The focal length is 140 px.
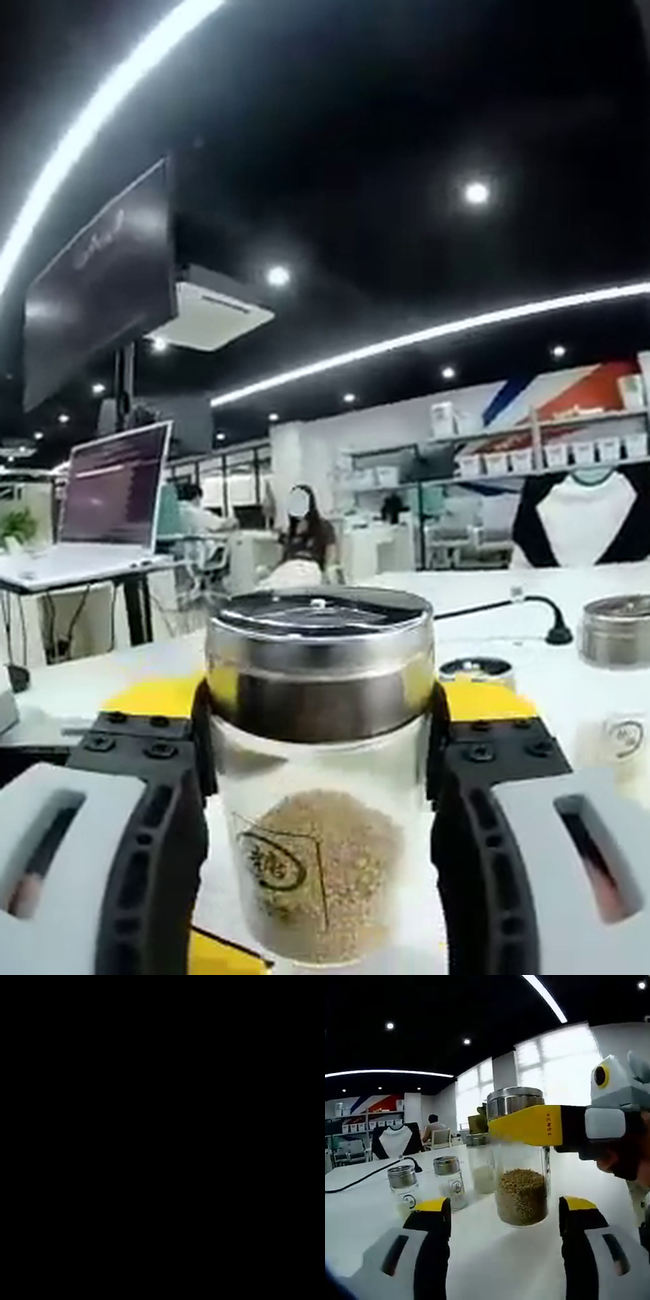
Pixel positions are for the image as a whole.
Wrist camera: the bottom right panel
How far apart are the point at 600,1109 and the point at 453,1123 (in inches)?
182.93

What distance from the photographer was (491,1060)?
123.15 inches

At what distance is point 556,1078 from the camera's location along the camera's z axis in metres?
2.141

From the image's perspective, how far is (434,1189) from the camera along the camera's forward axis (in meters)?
0.318

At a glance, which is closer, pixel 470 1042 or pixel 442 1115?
pixel 470 1042

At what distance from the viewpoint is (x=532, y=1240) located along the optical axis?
0.413 ft

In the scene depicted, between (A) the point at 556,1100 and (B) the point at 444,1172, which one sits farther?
(A) the point at 556,1100

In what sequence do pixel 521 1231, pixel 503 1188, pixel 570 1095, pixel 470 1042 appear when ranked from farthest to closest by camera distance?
pixel 470 1042 → pixel 570 1095 → pixel 521 1231 → pixel 503 1188

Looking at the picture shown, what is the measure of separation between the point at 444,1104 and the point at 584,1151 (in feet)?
16.943

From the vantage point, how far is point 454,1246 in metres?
0.130

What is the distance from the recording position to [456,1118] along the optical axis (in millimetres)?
4432

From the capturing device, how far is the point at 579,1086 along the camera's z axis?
1.868 m

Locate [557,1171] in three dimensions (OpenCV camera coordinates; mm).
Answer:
(187, 94, 343)

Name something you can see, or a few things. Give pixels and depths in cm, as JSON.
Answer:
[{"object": "seasoning bottle", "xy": [520, 1171], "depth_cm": 10.1}, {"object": "small jars", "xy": [404, 1185], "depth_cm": 16.0}]

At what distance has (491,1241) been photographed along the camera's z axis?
0.447 ft

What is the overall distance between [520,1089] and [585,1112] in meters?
0.052

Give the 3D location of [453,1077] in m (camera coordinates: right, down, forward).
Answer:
(-1.110, -1.871, 4.089)

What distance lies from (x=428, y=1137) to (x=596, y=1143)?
2.906m
